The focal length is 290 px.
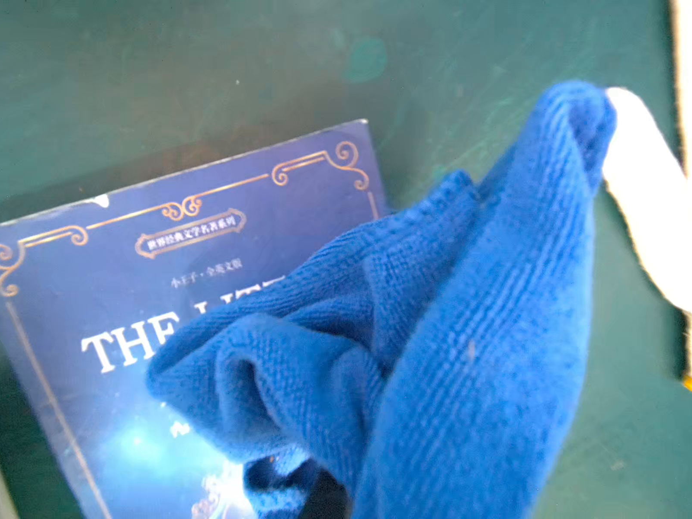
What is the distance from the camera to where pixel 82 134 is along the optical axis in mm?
116

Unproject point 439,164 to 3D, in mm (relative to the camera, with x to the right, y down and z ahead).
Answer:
(42, -39, 125)

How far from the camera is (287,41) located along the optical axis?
0.381 feet

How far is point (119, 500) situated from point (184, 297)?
0.08 metres

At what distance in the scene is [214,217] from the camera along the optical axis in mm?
116

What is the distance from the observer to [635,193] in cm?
13.0

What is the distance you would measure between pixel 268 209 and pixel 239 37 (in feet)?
0.21

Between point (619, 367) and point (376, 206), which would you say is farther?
point (619, 367)

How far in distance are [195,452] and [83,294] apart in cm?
7.3

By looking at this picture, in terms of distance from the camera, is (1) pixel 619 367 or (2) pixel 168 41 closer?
(2) pixel 168 41

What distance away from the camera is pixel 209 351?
0.09 metres

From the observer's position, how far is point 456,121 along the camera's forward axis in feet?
0.41

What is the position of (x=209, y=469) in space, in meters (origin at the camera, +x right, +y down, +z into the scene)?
(-0.057, 0.083, 0.129)

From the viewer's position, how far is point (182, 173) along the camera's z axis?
0.11 m

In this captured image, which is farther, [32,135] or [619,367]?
[619,367]

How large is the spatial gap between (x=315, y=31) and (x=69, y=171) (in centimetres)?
10.7

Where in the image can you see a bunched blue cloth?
[471,337]

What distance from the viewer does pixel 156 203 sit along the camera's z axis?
0.11 meters
